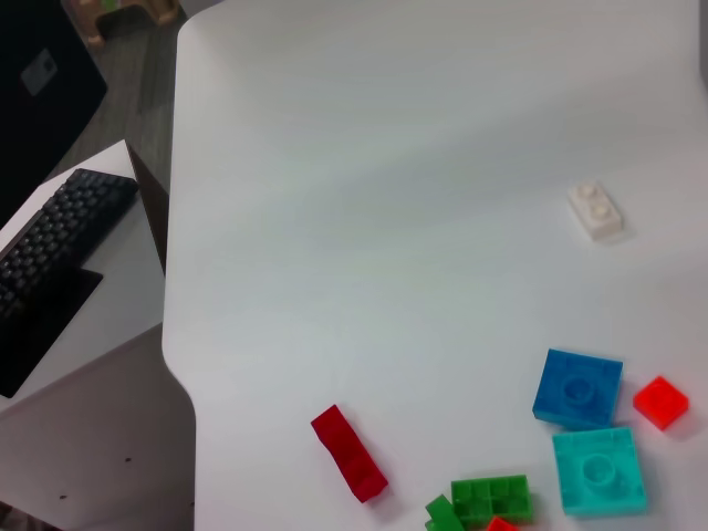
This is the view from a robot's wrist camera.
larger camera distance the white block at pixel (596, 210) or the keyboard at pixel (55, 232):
The keyboard
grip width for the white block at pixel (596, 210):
2 cm
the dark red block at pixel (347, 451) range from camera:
31 cm
